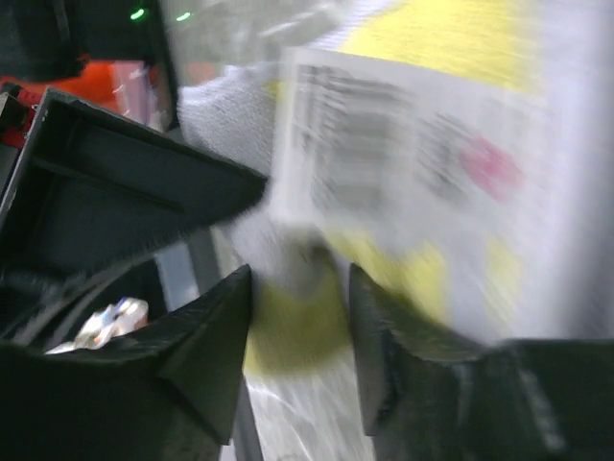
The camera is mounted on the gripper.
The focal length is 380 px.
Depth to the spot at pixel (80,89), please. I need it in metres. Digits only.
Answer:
0.973
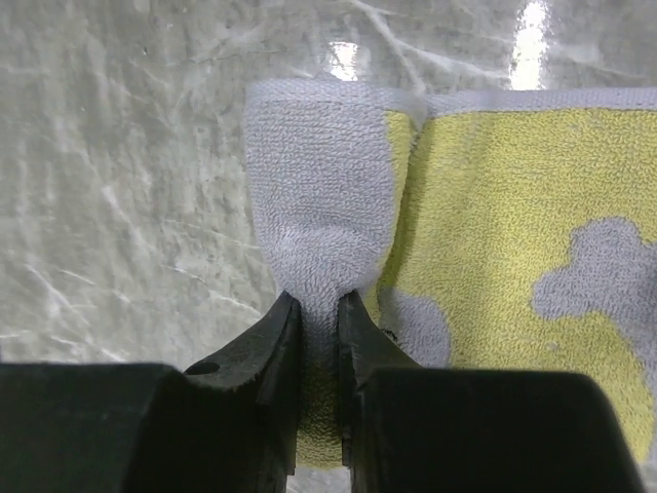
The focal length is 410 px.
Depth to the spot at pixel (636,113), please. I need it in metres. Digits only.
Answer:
0.124
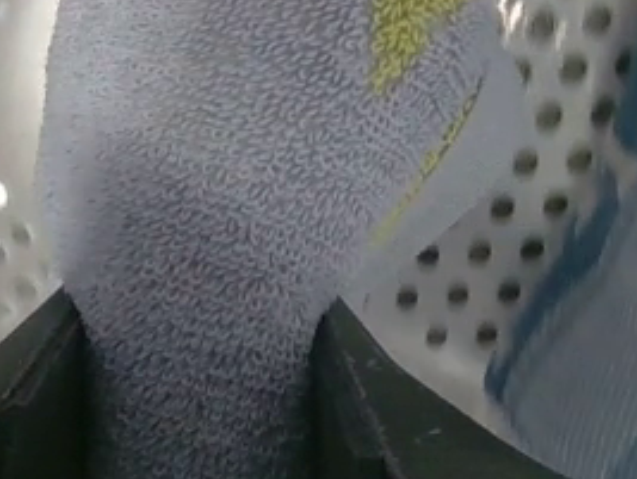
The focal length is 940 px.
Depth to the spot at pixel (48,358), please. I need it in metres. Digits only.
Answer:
0.106
